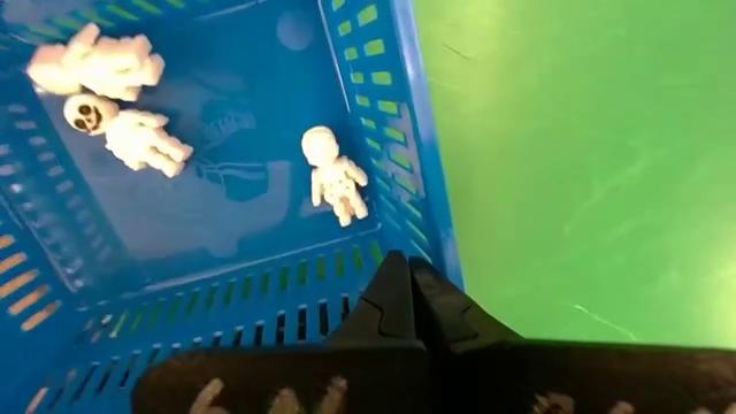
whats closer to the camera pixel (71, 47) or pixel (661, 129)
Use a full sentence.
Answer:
Pixel (71, 47) and pixel (661, 129) differ in depth, and the closer of them is pixel (71, 47).
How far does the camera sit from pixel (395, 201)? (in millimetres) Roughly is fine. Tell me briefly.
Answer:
The distance from the camera to pixel (395, 201) is 140 mm.
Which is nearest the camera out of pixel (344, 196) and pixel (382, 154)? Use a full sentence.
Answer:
Of pixel (382, 154) and pixel (344, 196), the one nearer the lens is pixel (382, 154).
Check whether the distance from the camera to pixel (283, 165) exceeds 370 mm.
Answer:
no
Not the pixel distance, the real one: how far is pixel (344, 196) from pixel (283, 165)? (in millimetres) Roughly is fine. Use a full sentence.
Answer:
A string stretched from pixel (344, 196) to pixel (283, 165) would measure 31 mm.
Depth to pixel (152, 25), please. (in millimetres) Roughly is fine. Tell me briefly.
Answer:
Looking through the camera, pixel (152, 25) is about 141 mm away.
